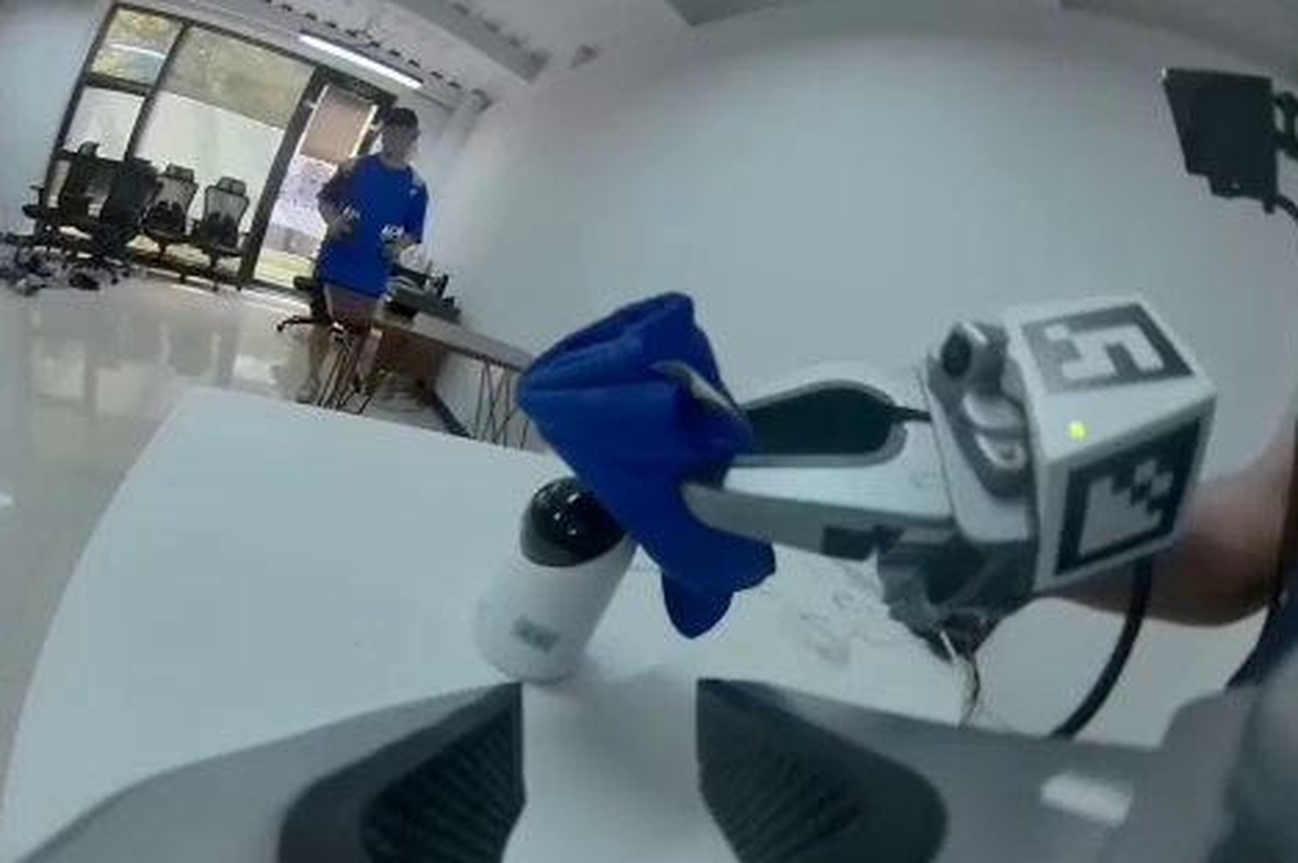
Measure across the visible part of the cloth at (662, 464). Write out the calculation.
Real size ~ 6.0 cm
Edge pixels: (603, 506), (739, 411)
Size in pixels = sqrt((739 - 603)**2 + (506 - 411)**2) = 166 px
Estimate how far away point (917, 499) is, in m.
0.104
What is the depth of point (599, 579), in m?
0.204
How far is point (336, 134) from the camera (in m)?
3.154
